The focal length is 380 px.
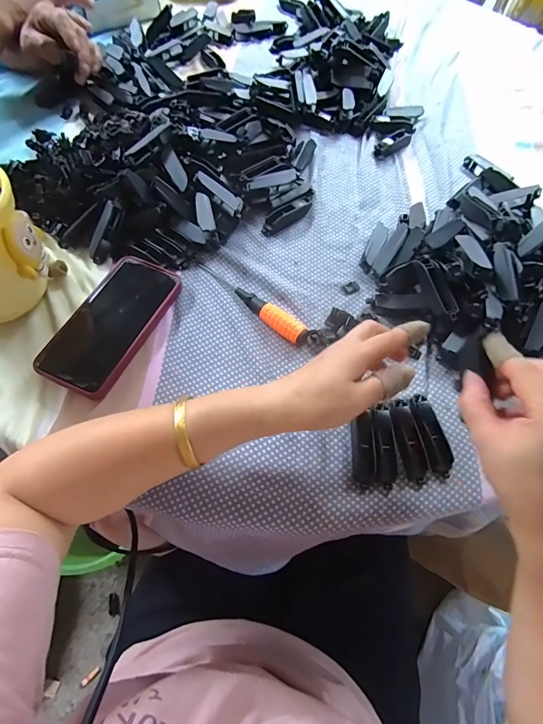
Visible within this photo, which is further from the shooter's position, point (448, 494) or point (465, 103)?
point (465, 103)

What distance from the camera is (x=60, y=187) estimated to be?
1.453 feet

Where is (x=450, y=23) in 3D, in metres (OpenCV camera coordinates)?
(0.359, -0.679, 0.752)

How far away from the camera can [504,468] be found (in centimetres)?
24.1

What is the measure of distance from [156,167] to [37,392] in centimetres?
29.5

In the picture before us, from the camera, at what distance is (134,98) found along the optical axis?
575mm

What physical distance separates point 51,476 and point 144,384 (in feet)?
0.42

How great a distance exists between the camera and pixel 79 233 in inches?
17.28

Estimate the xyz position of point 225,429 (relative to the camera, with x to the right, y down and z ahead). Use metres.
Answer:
(-0.033, 0.048, 0.268)

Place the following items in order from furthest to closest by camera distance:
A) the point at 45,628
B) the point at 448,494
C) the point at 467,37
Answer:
the point at 467,37, the point at 448,494, the point at 45,628

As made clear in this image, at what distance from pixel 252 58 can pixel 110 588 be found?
123.5 cm

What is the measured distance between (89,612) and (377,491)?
1.00m

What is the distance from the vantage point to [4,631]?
0.20 m

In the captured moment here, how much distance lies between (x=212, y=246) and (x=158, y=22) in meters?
0.52

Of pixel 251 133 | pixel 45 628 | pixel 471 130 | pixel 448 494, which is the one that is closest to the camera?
pixel 45 628

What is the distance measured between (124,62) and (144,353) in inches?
20.45

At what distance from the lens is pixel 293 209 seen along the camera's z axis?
0.47m

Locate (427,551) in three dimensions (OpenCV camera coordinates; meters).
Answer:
(0.322, 0.392, 0.777)

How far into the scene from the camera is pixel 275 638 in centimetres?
39.5

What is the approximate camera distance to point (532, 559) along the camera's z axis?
24.2 centimetres

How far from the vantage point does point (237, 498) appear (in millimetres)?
323

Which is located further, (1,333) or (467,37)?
(467,37)
